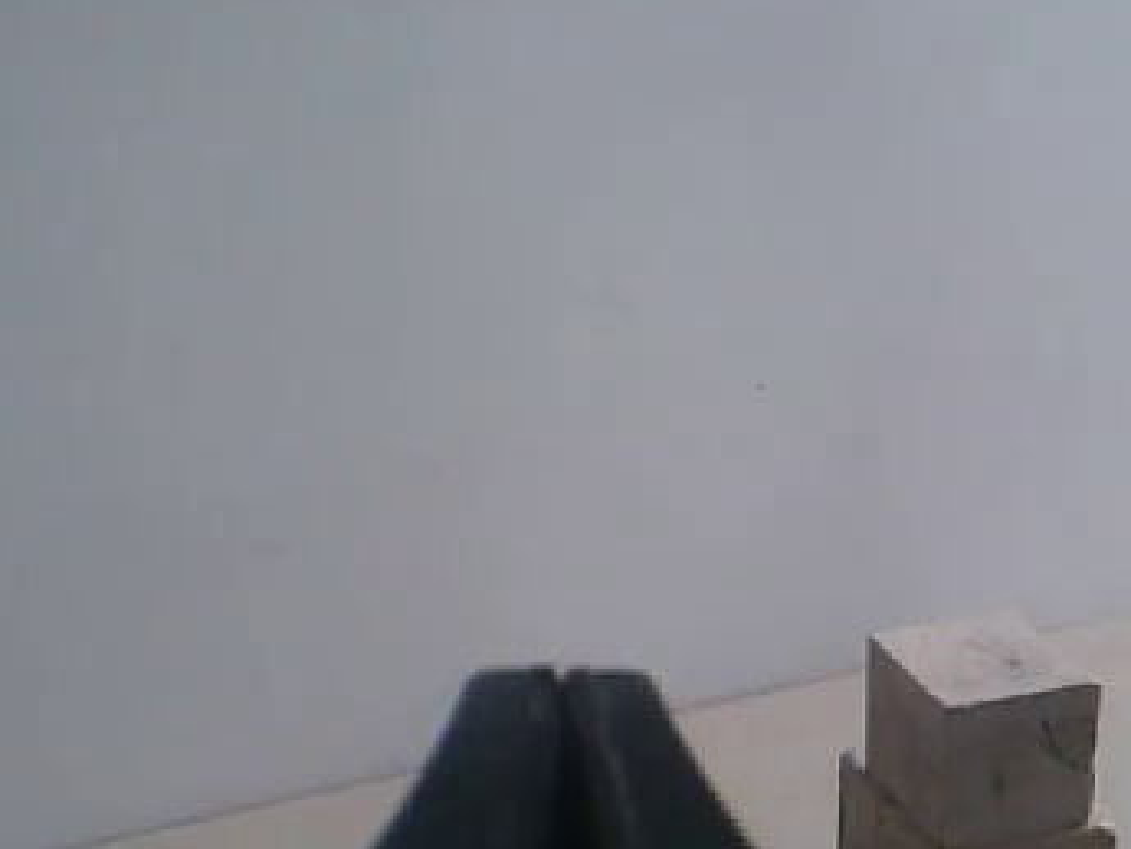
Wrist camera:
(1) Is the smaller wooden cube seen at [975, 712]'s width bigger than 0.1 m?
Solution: no
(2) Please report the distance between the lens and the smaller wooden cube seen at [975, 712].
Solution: 36.3 cm
